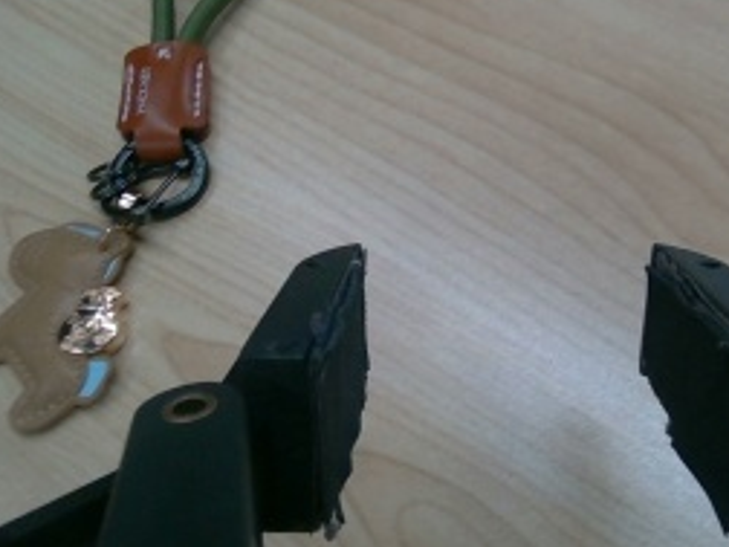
### Let's figure out how wide the brown leather tag at (166, 73) is. Answer in cm.
2.4 cm

### Using depth, how far is the brown leather tag at (166, 73) from the tan dog-shaped charm at (56, 337) (cm)?
8.3 cm

